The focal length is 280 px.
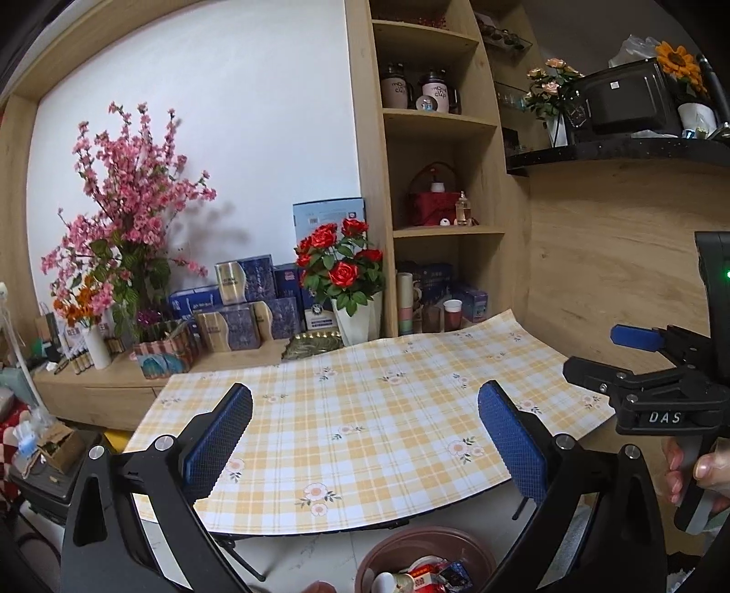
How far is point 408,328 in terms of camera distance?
0.94 metres

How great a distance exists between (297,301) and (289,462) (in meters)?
0.68

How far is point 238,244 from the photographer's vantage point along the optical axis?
1073 millimetres

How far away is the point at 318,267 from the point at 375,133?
1.443 ft

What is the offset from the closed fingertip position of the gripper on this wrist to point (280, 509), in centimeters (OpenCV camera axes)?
(-13.2, 29.8, 21.9)

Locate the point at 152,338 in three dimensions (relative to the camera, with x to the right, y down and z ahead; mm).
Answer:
(-839, 141, 882)

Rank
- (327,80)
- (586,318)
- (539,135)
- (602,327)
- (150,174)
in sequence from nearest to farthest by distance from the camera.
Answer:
1. (602,327)
2. (586,318)
3. (150,174)
4. (327,80)
5. (539,135)

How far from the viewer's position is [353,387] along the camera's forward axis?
2.253ft

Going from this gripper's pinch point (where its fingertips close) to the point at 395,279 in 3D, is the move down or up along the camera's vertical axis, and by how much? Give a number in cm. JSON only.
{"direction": "up", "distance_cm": 11.0}

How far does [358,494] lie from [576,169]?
981mm

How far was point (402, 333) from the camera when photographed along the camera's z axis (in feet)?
3.08

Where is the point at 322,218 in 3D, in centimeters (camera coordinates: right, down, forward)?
(-15.2, -31.9, 102.1)

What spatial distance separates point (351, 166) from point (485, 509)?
1381mm

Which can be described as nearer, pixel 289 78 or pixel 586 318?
pixel 586 318

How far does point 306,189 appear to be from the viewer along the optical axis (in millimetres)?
1052

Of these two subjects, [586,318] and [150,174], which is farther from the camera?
[150,174]

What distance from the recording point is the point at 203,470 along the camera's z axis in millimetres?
66

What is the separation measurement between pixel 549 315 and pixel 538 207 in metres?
0.38

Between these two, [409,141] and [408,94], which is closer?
[408,94]

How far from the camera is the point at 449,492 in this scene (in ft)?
1.19

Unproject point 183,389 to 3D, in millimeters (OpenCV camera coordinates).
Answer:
(-529, 255, 679)

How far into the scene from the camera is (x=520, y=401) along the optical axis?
21.65 inches

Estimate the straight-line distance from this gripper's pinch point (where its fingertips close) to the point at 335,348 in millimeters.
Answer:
838

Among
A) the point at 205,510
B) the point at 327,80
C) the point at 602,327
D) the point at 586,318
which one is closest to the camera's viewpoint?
the point at 205,510

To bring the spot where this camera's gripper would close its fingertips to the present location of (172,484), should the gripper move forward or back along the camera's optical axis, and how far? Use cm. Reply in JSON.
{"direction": "back", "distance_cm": 8.2}

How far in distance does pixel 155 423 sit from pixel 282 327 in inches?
23.93

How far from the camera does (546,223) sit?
2.564ft
